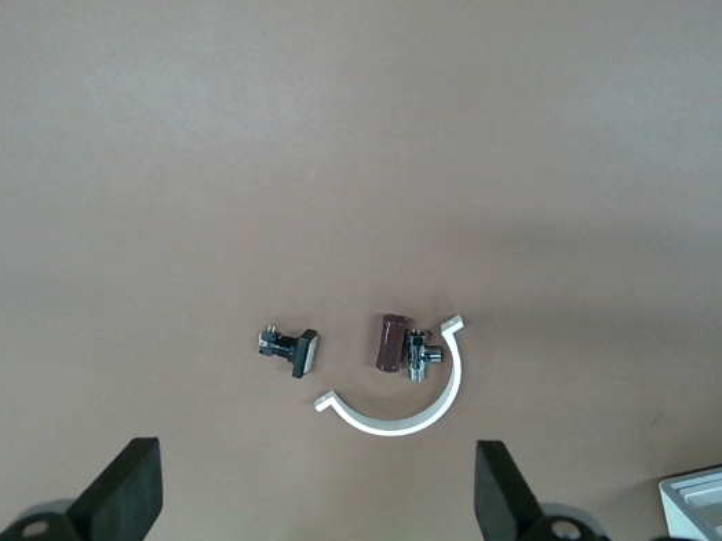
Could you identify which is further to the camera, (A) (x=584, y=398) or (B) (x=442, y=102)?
(A) (x=584, y=398)

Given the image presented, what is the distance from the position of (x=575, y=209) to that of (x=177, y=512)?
2.019 feet

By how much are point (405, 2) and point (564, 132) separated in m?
0.215

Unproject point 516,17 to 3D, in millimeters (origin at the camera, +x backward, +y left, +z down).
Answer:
(-546, -159, -260)

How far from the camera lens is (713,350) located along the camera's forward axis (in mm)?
616

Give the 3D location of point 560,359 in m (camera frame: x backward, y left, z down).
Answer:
(-0.624, -0.231, 0.104)

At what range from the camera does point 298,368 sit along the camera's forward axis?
604 millimetres

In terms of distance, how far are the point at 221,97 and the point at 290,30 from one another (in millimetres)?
101

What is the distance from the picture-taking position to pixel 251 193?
0.594 metres

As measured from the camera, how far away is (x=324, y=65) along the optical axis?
56.2 centimetres

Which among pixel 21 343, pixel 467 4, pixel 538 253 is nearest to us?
pixel 467 4

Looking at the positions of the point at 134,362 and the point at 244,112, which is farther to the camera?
the point at 134,362

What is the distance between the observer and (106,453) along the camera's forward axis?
0.670m

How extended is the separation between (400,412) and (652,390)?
29.7 centimetres

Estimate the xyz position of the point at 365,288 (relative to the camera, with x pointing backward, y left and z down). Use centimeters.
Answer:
(-61.3, -0.5, 2.0)

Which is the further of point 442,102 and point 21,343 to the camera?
point 21,343

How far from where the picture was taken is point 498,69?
1.828 ft

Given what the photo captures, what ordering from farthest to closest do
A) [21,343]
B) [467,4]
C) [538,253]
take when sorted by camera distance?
[21,343] > [538,253] > [467,4]

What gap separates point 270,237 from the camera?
604 mm

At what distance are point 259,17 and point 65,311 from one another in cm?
40.9

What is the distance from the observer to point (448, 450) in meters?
0.653

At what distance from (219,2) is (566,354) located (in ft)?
1.790

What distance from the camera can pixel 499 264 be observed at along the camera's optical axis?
60.2 cm
